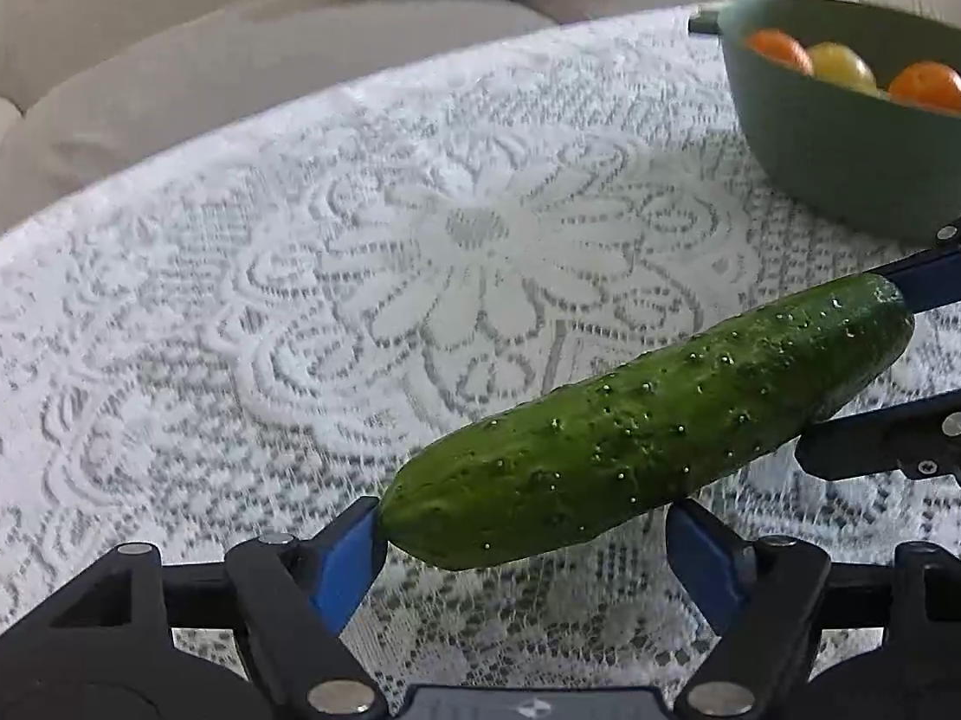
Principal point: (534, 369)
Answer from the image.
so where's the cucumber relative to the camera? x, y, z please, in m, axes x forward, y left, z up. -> (0.138, -0.003, -0.026)
